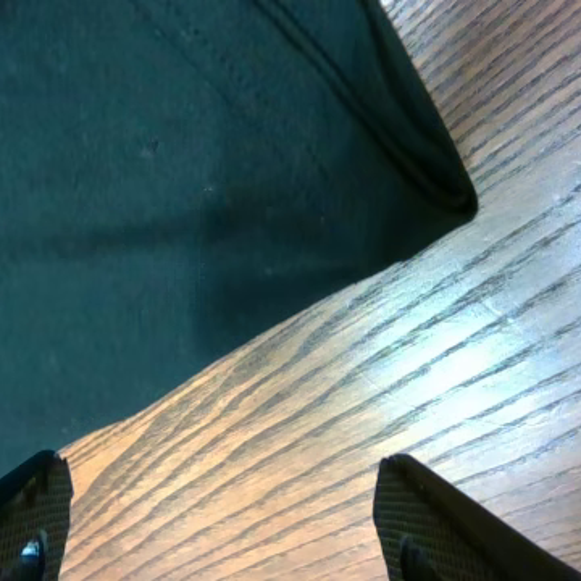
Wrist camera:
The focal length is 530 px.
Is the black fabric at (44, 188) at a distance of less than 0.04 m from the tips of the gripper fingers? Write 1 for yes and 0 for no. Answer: 0
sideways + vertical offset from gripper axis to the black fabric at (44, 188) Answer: left 0.049 m and up 0.037 m
